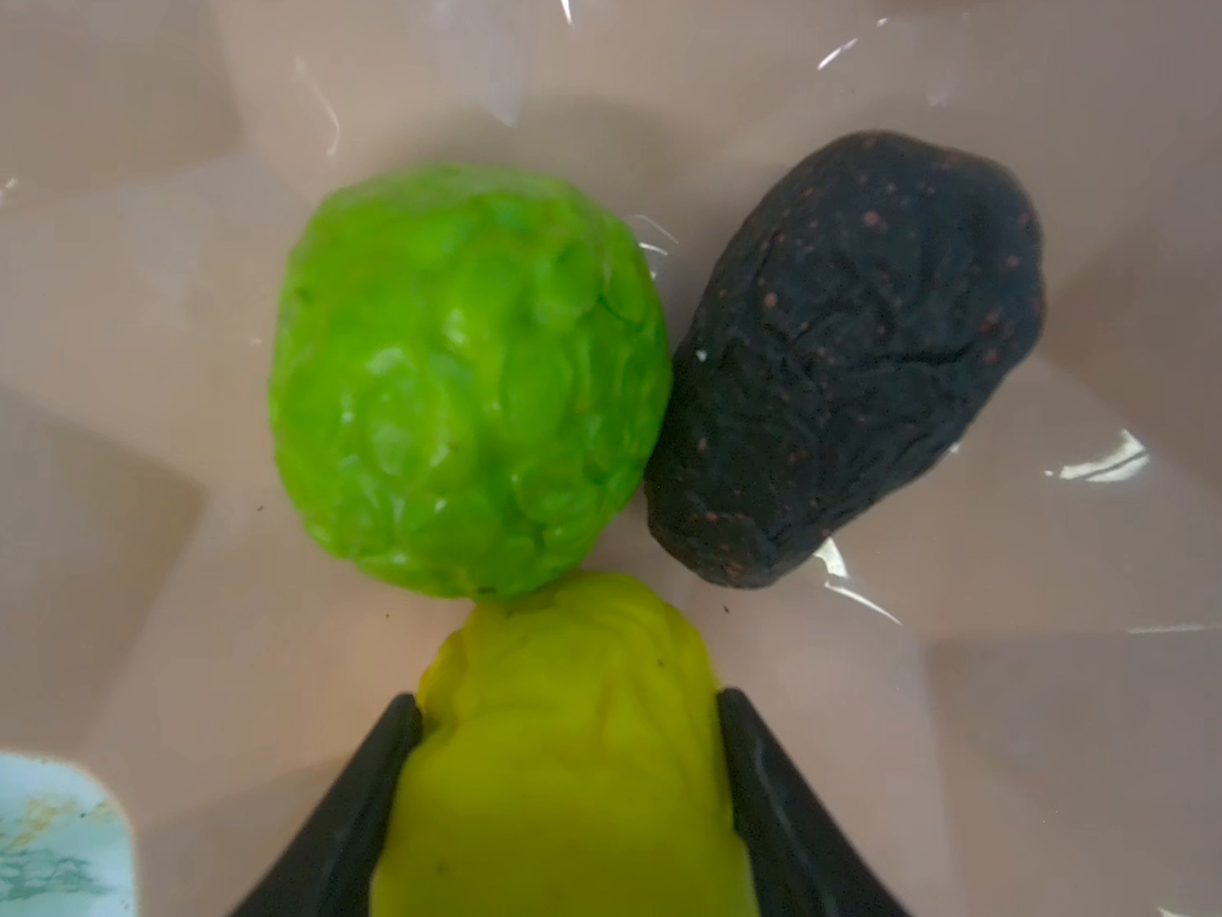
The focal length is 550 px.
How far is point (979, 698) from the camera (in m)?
0.120
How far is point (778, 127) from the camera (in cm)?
11.5
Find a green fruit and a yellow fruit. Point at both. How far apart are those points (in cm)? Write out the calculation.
Green fruit: at (473, 349), depth ≈ 7.3 cm
Yellow fruit: at (561, 801), depth ≈ 7.0 cm
Difference across the image ≈ 5.5 cm
Depth difference = 7.3 - 7.0 = 0.3 cm
Total distance = √(difference across the image² + depth difference²) = √(5.5² + 0.3²) = 5.5 cm
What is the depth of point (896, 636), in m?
0.132
